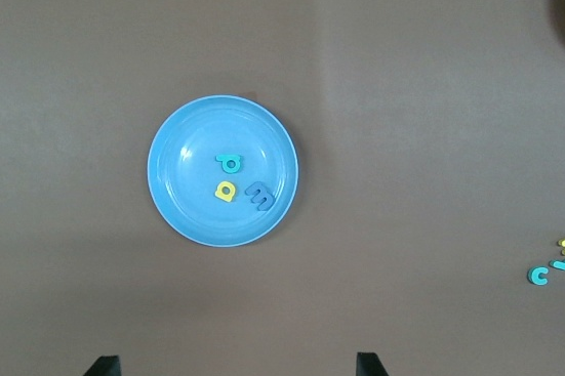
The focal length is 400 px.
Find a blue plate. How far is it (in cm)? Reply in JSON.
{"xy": [211, 127], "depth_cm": 52.9}
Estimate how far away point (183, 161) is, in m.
0.534
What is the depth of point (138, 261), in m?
0.561
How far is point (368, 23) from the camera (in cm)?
51.3
